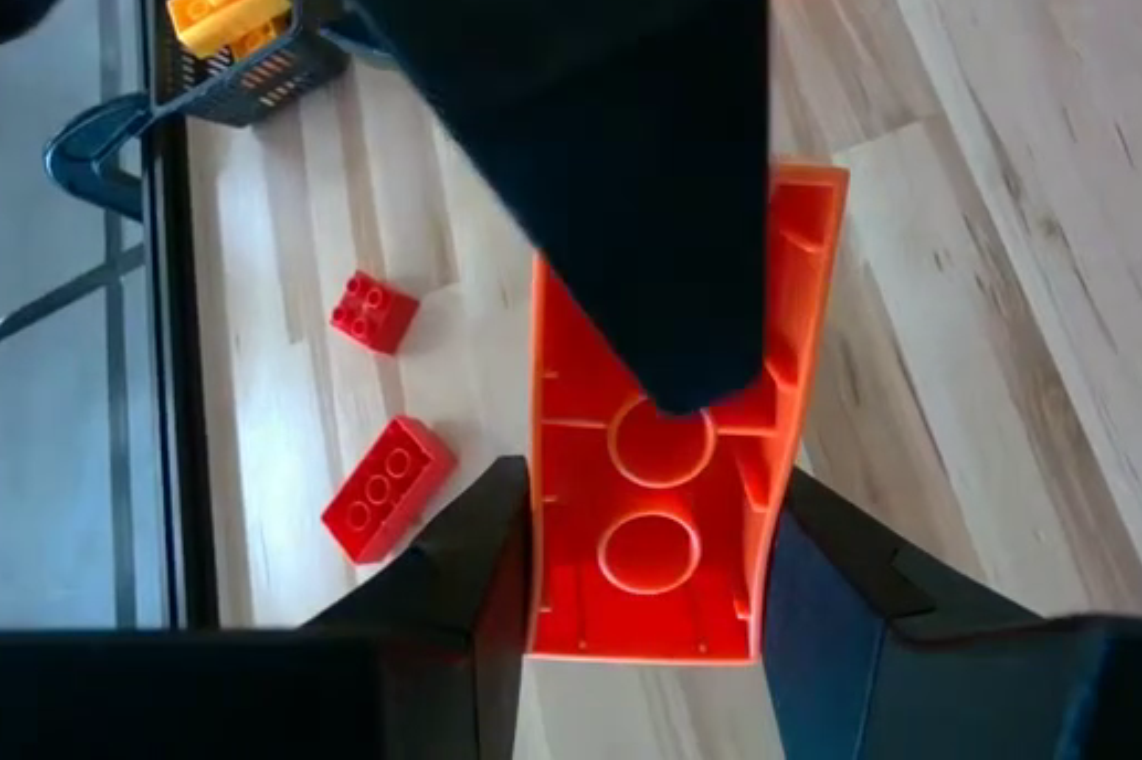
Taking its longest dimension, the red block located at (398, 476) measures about 0.07 m.
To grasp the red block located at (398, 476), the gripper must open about 0.04 m.
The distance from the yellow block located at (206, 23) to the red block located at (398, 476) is 0.29 m.
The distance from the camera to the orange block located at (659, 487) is 0.09 m.
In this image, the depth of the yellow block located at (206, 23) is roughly 0.41 m.
